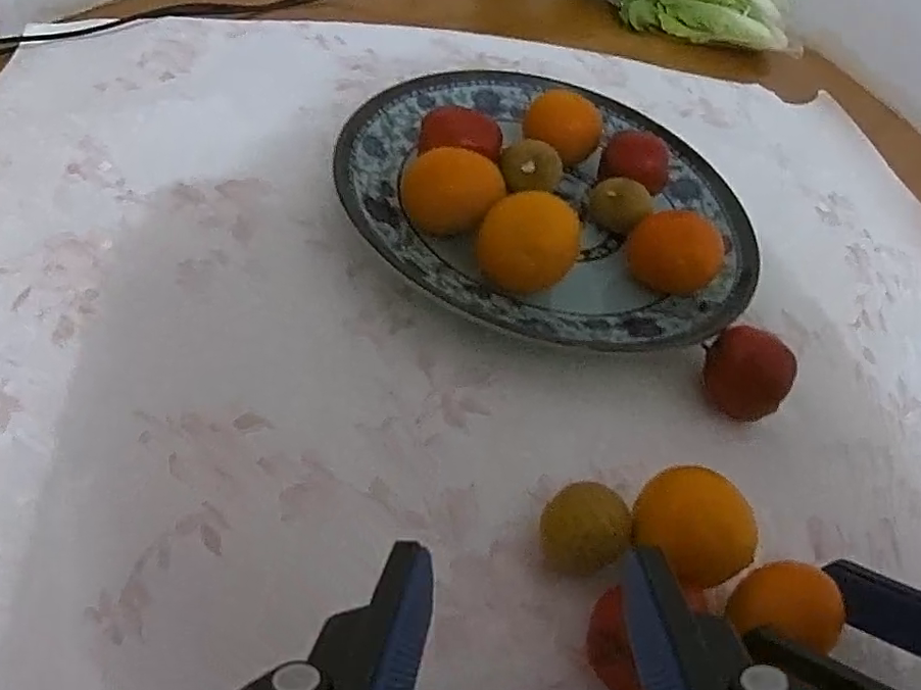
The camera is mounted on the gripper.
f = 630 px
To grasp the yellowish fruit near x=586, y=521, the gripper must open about 23 millimetres.
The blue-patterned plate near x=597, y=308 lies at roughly 221 millimetres from the camera.
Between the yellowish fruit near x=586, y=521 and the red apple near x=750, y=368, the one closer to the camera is the yellowish fruit.
